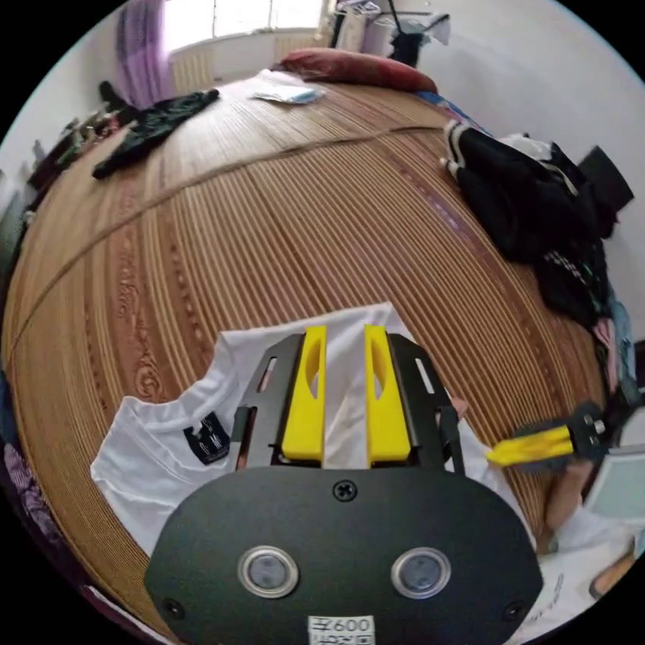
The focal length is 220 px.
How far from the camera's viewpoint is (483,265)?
429 mm

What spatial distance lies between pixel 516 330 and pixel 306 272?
50.8 cm

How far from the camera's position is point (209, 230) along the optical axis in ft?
1.40

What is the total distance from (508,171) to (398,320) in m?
0.55

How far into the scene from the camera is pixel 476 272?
42.4cm

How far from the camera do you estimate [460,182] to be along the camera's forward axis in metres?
0.47

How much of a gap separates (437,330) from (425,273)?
0.411ft

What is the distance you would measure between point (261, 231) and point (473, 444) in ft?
2.02

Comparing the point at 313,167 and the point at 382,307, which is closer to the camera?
the point at 382,307

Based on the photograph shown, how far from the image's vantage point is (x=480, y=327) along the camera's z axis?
1.275 feet

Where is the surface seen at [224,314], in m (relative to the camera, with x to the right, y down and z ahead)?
(-0.179, -0.016, 0.377)

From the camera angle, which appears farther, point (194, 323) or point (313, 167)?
point (313, 167)

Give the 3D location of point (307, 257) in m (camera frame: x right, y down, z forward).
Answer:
(-0.030, -0.128, 0.417)

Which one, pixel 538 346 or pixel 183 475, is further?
pixel 538 346

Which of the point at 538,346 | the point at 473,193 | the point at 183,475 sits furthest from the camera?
the point at 473,193

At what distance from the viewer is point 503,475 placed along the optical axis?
28.9 centimetres

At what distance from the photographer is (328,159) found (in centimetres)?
51.2

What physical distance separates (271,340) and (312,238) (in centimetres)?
22.3

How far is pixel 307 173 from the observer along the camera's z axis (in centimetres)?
49.1

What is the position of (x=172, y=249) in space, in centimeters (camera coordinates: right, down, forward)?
(-34.0, -16.2, 41.1)

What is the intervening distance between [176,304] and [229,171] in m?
0.39

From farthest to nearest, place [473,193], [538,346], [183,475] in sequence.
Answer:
[473,193] > [538,346] > [183,475]

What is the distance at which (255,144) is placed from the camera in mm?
529
